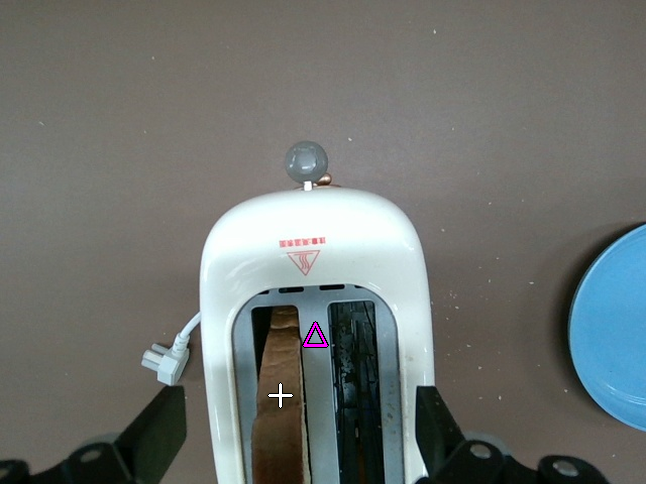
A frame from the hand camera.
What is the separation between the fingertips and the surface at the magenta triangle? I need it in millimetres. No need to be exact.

Approximately 51 millimetres.

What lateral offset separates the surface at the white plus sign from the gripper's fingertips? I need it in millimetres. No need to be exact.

Left: 10 millimetres.

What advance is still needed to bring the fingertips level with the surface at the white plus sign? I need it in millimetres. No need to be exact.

Approximately 5 millimetres.

